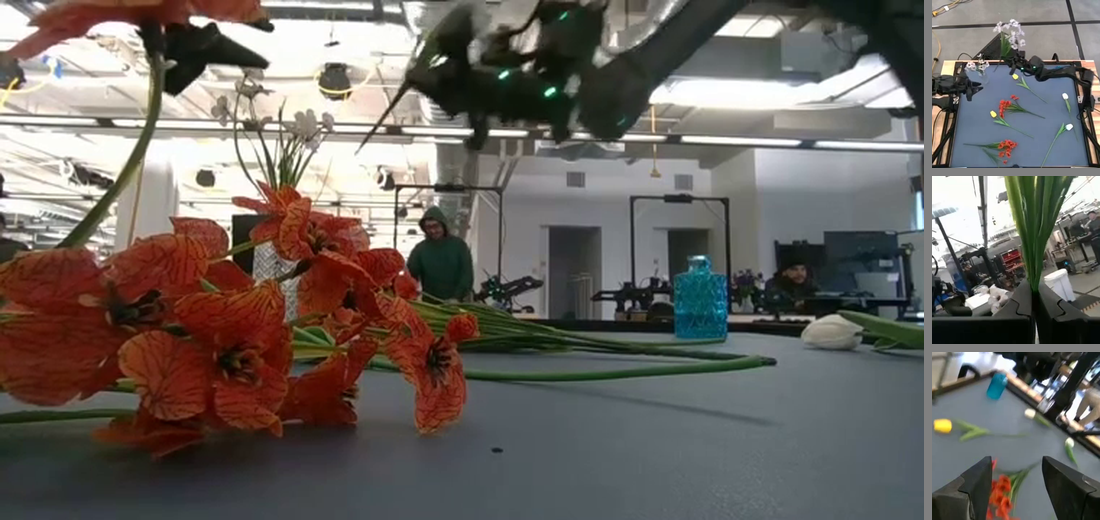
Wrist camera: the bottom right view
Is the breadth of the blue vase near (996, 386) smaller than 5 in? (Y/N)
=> Y.
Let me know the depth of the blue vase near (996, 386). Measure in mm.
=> 623 mm.
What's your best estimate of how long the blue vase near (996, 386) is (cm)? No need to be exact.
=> 12 cm.
